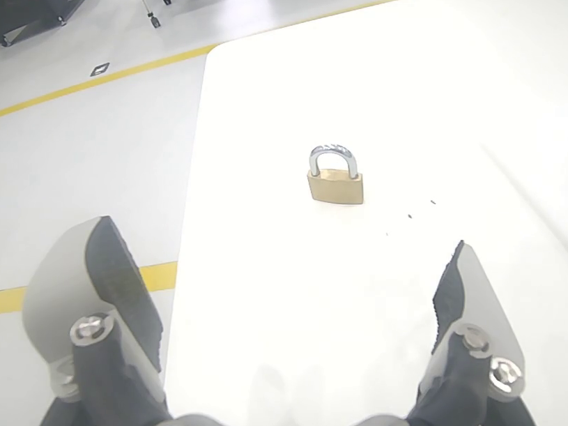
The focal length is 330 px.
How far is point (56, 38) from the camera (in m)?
2.519
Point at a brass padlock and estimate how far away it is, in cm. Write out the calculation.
Location: (331, 185)
Edge pixels: (308, 174), (360, 174)
Size in pixels = 360 - 308 = 52 px
Real size ≈ 4.2 cm
Depth = focal length · real size / size in pixels = 330 · 4.2 / 52 = 26.7 cm
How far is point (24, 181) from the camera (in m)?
1.550
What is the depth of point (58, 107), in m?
1.883
